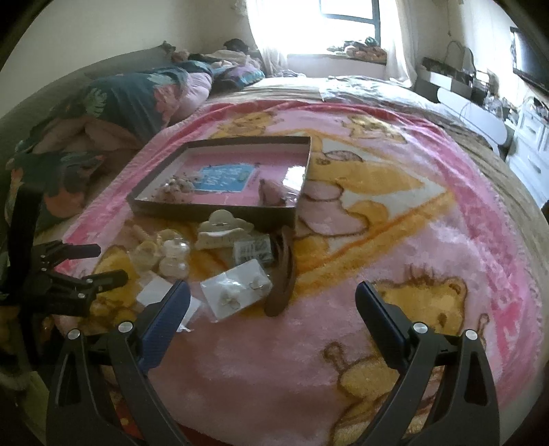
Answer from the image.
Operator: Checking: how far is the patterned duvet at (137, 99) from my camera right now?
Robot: 17.8 inches
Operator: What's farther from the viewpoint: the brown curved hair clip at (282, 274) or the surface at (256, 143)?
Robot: the surface at (256, 143)
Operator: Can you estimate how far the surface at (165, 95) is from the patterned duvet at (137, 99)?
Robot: 4.2 inches
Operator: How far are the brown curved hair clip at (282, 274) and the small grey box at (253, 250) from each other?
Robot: 1.8 inches
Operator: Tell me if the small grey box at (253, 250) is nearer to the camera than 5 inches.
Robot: no
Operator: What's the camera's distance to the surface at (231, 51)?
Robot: 71.5 inches
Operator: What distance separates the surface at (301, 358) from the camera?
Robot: 6.1 inches
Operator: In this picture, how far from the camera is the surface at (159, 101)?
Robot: 20.5 inches
